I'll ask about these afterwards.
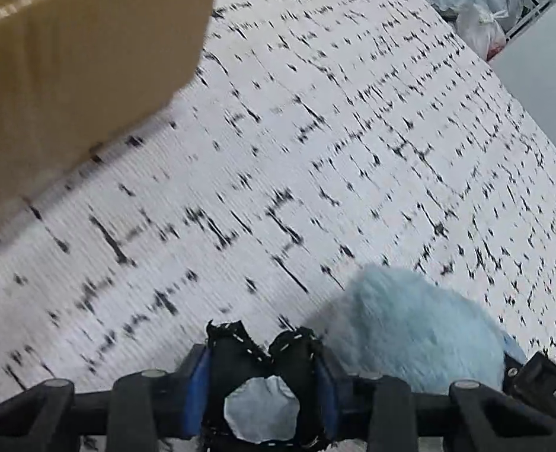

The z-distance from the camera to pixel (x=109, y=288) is 164 millimeters.
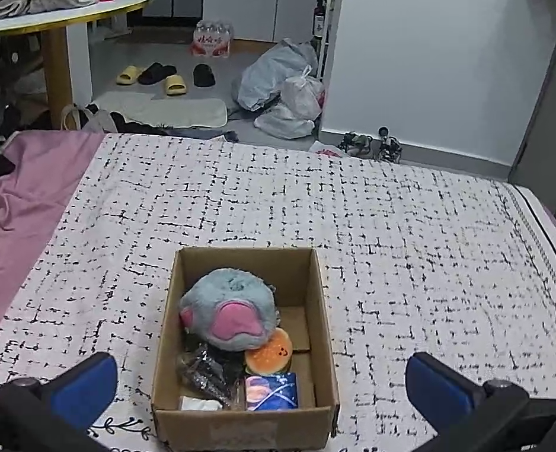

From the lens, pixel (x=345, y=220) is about 723 millimeters away.
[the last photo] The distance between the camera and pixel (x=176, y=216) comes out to 688 millimeters.
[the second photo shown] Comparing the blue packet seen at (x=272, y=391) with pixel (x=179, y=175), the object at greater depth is pixel (x=179, y=175).
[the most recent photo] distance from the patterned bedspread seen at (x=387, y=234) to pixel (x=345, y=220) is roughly 73 millimeters
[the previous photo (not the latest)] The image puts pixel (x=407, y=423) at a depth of 77 millimeters.
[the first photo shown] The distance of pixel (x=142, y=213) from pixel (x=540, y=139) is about 463 millimeters.
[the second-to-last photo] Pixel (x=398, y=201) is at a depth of 283 millimeters.
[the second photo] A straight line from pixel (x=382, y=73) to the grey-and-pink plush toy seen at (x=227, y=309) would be 1516 millimeters long.
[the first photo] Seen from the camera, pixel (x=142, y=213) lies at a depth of 186 millimeters.
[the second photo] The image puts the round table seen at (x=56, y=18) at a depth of 799 millimeters.
